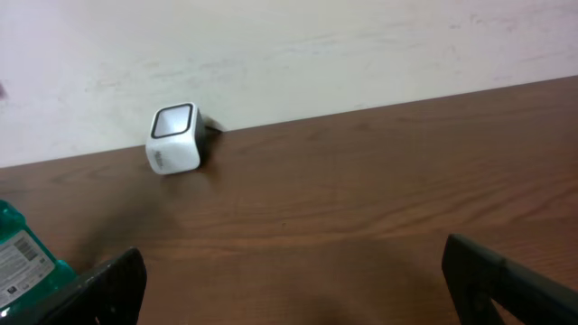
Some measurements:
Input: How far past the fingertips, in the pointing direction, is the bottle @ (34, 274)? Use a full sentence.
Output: In the pointing direction, the distance still to close between the jaws and the bottle @ (34, 274) is 0.138 m.
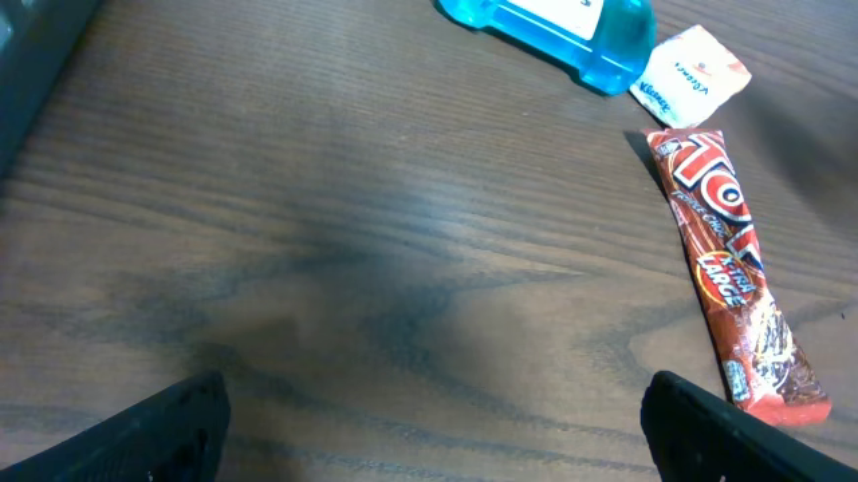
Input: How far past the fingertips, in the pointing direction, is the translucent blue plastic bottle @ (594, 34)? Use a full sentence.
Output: In the pointing direction, the distance still to close between the jaws and the translucent blue plastic bottle @ (594, 34) is 0.213 m.
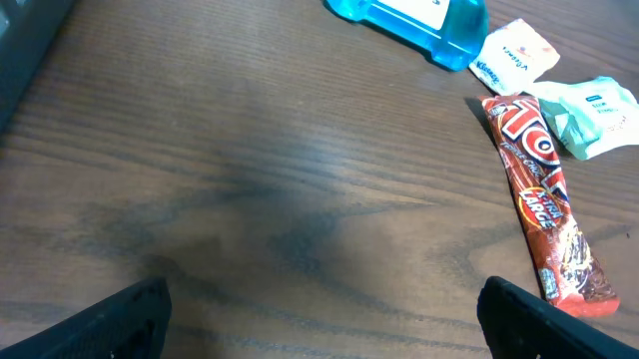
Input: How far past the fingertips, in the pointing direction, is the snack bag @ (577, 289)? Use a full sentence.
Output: In the pointing direction, the distance still to close between the jaws and the snack bag @ (577, 289) is 0.090 m.
